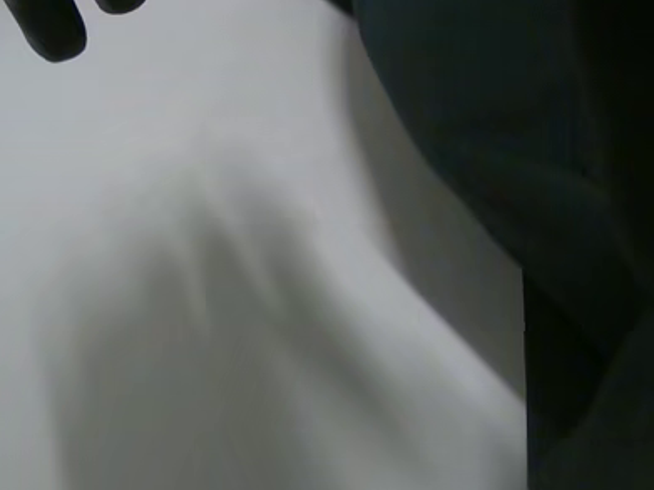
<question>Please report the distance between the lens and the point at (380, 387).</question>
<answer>approximately 7.7 inches</answer>
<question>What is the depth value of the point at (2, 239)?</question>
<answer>approximately 10.9 inches</answer>
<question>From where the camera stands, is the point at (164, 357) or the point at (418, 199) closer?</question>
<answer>the point at (164, 357)</answer>
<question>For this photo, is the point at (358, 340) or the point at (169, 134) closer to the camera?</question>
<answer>the point at (358, 340)</answer>
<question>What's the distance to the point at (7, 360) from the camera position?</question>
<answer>approximately 8.9 inches</answer>
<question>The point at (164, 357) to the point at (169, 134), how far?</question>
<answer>approximately 5.5 inches</answer>
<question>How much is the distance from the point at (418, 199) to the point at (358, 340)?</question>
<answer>approximately 2.8 inches</answer>
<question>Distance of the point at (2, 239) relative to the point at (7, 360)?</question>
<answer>approximately 2.8 inches</answer>
